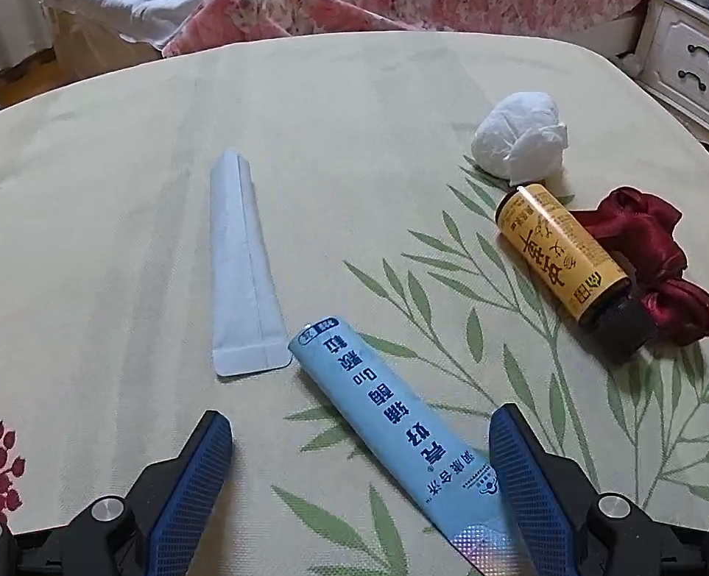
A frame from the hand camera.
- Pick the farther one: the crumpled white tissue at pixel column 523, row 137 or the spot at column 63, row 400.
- the crumpled white tissue at pixel column 523, row 137
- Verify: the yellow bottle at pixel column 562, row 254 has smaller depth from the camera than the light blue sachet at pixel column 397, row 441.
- nope
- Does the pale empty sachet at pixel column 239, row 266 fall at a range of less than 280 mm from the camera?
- yep
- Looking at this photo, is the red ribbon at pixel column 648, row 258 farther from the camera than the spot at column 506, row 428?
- yep
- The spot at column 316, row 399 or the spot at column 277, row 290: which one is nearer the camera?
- the spot at column 316, row 399
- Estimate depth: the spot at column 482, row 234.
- 168 mm
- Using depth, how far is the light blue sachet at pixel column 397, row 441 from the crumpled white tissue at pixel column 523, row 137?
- 125 mm
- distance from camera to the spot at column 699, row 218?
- 178 mm
